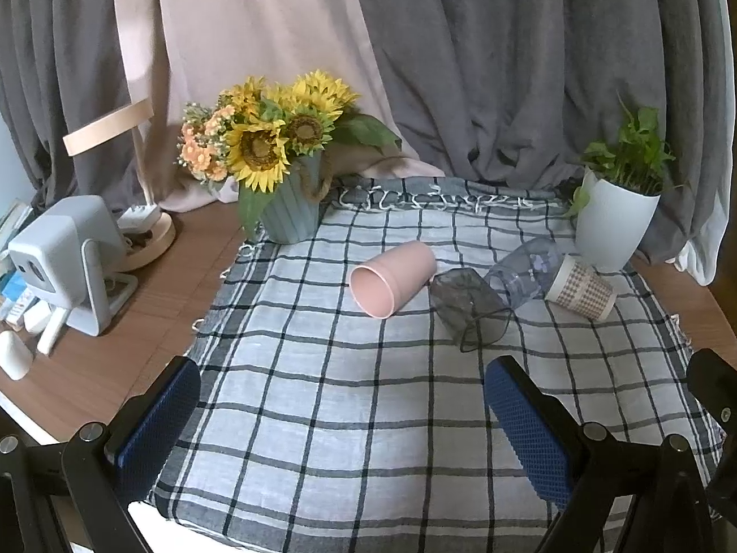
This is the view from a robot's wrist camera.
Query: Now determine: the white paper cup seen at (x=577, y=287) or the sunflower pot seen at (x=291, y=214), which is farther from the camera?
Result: The sunflower pot.
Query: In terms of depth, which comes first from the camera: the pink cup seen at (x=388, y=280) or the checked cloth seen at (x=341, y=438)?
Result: The checked cloth.
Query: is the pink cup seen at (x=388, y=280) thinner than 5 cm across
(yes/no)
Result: No.
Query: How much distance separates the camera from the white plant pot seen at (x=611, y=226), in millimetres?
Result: Approximately 411 mm.
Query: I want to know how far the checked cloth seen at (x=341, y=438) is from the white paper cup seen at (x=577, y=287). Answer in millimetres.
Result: Approximately 340 mm.
